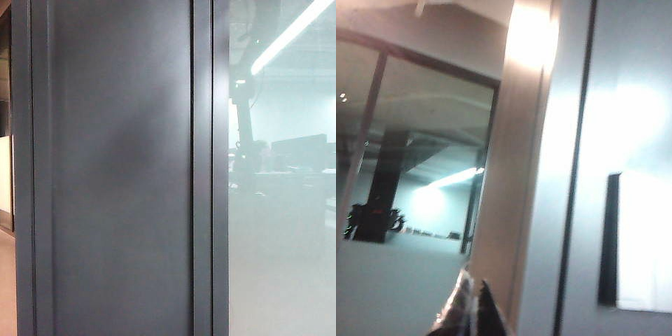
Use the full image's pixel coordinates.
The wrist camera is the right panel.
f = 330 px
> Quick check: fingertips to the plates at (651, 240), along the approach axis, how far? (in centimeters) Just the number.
10.7
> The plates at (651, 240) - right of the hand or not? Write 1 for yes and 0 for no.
1
